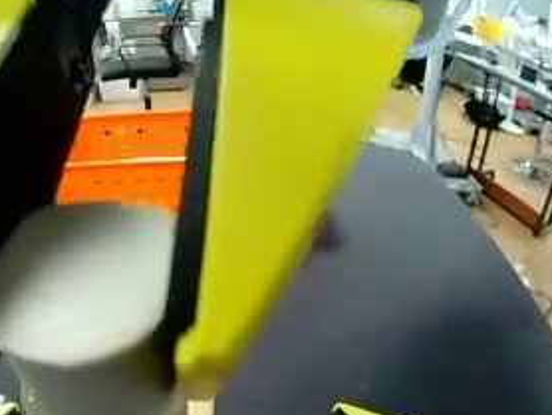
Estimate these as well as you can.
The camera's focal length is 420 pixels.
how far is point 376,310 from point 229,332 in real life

~0.322 m

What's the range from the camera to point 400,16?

~0.079 m

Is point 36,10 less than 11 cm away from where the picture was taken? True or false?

true

